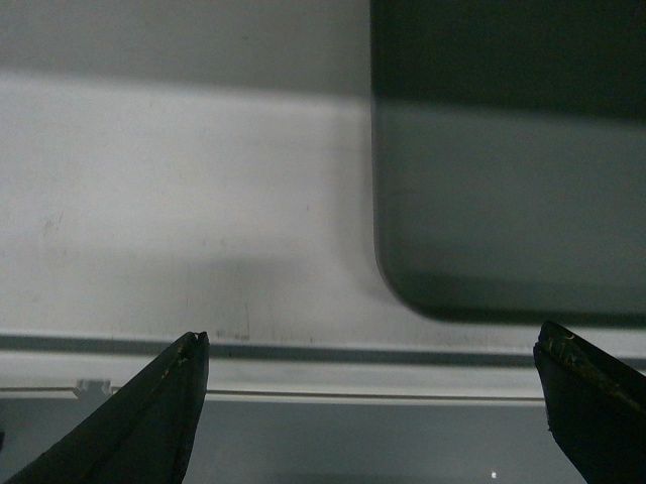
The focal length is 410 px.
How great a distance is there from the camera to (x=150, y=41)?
8.18 inches

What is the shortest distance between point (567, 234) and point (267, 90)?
160 millimetres

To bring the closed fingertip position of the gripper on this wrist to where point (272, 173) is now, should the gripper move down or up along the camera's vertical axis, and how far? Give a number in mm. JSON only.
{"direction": "up", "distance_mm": 58}

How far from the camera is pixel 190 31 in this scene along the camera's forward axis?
0.211 m

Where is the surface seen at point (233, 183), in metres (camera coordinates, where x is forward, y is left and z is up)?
(0.187, 0.045, 0.031)

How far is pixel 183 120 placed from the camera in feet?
0.640

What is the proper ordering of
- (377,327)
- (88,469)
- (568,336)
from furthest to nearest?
(377,327) > (568,336) > (88,469)

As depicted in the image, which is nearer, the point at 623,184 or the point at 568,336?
the point at 568,336

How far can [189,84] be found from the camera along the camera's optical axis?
0.202 meters

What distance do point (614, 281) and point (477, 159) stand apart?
0.084 m

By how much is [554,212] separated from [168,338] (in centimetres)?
18.2

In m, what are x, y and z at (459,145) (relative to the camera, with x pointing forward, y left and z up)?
(0.199, -0.062, 0.051)

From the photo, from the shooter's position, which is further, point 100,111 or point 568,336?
point 100,111

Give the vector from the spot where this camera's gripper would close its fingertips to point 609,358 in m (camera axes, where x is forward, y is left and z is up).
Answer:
(-0.017, -0.048, 0.000)

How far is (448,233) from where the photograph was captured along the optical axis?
0.185 m

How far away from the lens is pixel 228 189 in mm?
186

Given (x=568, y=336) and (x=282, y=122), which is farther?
(x=282, y=122)

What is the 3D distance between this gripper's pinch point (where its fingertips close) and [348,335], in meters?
0.074

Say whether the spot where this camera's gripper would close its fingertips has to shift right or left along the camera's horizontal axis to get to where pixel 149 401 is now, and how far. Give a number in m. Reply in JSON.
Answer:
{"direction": "left", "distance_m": 0.042}

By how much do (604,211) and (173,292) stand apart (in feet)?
0.666

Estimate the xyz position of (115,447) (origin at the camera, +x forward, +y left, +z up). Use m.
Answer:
(0.065, 0.035, -0.032)

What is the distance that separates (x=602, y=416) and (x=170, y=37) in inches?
9.28

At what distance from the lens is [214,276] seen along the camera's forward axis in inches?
6.87

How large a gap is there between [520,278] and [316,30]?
0.163 m

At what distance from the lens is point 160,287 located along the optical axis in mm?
172

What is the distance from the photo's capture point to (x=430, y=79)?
210mm

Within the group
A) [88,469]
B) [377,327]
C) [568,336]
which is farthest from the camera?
[377,327]
